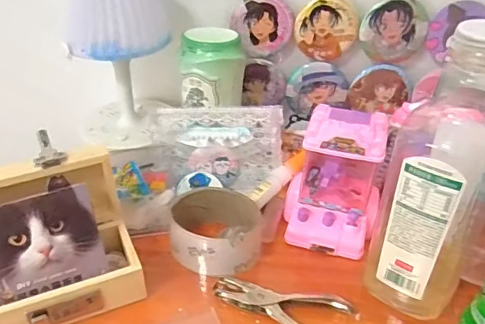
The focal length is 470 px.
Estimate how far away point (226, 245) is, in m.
0.460
